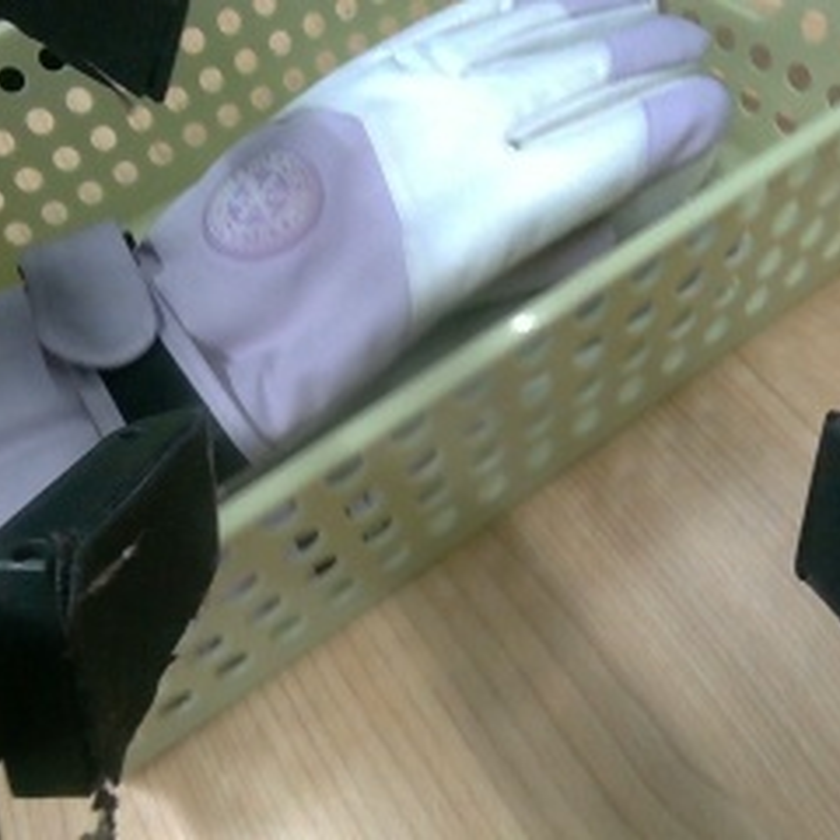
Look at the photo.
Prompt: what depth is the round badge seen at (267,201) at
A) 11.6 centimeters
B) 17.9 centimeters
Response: B)

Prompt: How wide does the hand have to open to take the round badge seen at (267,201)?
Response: 2.9 centimeters

